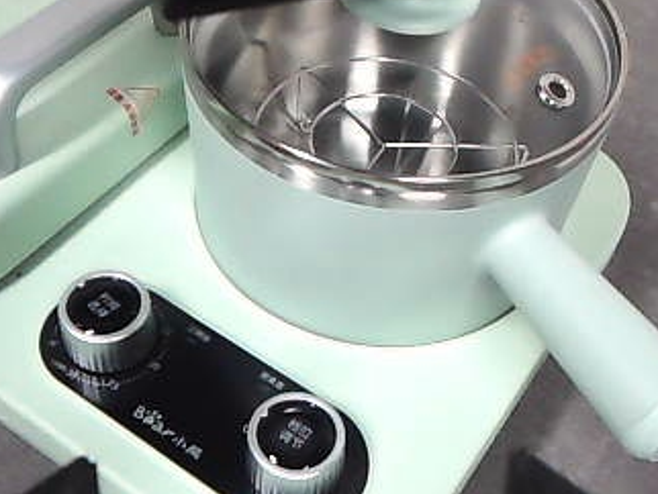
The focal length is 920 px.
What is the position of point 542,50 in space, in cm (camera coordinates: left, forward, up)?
(-8.1, 35.3, 7.5)

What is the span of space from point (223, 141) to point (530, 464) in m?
0.214

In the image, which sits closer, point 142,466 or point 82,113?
point 142,466

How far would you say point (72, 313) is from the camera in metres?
0.327

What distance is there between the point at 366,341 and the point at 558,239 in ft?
0.274

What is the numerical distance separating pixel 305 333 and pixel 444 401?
5.8 centimetres

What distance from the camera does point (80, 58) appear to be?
0.381 meters

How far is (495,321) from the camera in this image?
1.194ft

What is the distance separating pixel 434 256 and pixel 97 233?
145 mm

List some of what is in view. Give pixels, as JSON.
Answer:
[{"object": "wire rack", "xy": [397, 125]}]

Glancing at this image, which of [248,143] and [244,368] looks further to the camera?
[244,368]

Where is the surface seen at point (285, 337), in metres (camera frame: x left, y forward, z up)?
(0.017, 0.351, -0.035)

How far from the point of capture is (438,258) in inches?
12.27

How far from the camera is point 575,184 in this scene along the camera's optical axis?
32.1 cm

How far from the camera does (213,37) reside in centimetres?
33.8

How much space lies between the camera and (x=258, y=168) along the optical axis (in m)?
0.303

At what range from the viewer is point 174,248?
374 millimetres

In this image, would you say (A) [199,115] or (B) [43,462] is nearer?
(A) [199,115]
